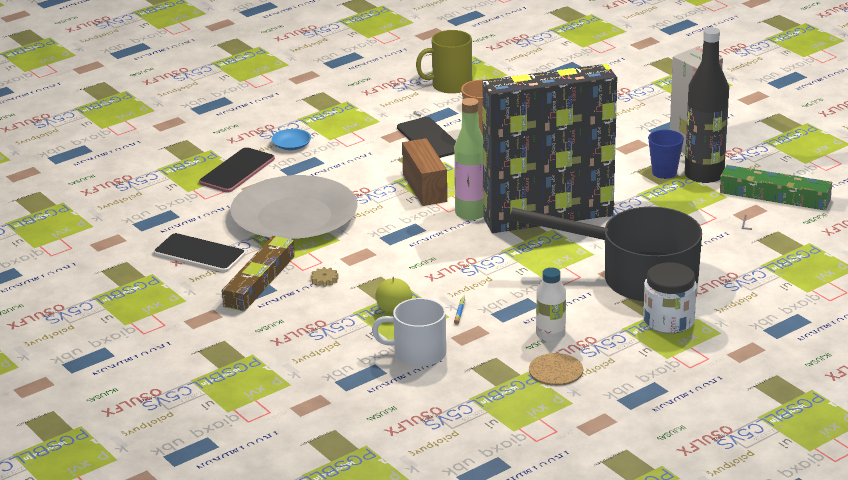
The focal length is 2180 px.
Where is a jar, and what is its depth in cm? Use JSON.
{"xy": [670, 298], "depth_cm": 365.3}
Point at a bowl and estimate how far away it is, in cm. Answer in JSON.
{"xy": [291, 139], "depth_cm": 431.2}
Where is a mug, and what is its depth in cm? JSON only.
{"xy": [449, 61], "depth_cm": 443.9}
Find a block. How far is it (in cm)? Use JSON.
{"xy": [424, 172], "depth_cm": 405.1}
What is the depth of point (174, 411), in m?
3.532
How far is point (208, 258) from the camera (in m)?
3.923
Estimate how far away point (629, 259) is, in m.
3.752
